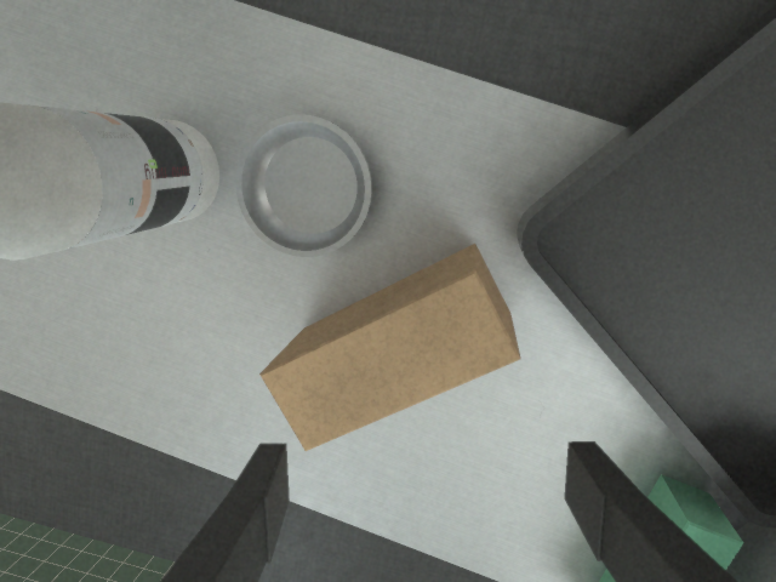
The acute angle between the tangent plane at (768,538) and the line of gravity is 10 degrees.
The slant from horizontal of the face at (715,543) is 0 degrees.
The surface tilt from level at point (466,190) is 0 degrees.
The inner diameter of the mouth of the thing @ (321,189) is 5.1 cm.
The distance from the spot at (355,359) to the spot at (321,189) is 7.9 cm.
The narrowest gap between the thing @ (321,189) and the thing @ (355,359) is 2.5 cm.
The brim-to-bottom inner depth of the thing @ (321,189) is 1.1 cm.
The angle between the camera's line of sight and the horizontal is 73 degrees.
